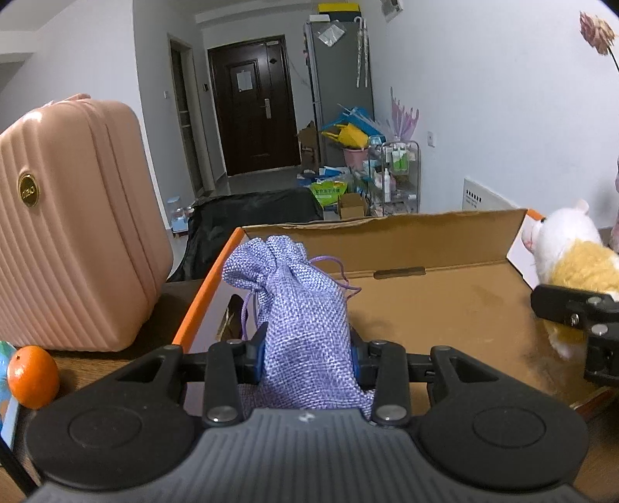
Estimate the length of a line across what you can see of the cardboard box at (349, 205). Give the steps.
Physical size ≈ 19.8 cm
Edge pixels: (338, 207), (366, 204)
Size in the image = sqrt((366 - 338)^2 + (207 - 204)^2) = 28 px
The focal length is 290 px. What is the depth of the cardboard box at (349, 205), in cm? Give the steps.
Depth = focal length * physical size / size in the image = 290 * 19.8 / 28 = 205.1 cm
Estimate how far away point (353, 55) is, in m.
2.136
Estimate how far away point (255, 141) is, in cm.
412.3
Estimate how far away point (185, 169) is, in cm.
284.6
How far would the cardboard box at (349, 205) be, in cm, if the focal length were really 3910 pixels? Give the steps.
Depth = focal length * physical size / size in the image = 3910 * 19.8 / 28 = 2764.9 cm
